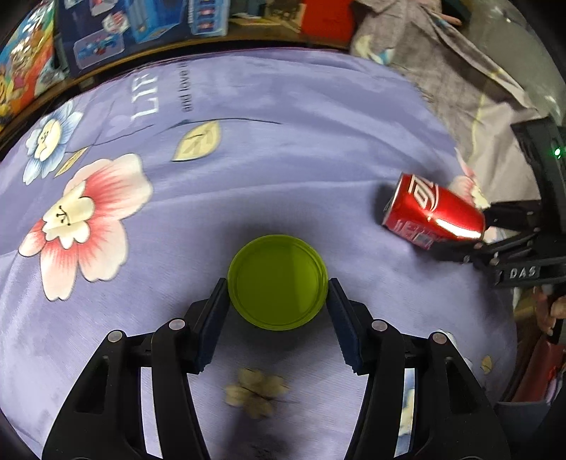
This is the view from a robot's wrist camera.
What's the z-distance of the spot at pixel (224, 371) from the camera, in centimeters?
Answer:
11.8 centimeters.
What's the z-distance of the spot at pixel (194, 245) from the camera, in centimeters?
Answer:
15.3 centimeters.
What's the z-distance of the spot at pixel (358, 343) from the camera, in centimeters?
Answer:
7.1 centimeters.
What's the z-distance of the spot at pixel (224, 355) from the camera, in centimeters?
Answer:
12.3 centimeters.
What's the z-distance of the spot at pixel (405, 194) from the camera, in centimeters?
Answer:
15.5 centimeters.
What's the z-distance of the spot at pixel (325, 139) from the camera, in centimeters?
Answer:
22.2 centimeters.
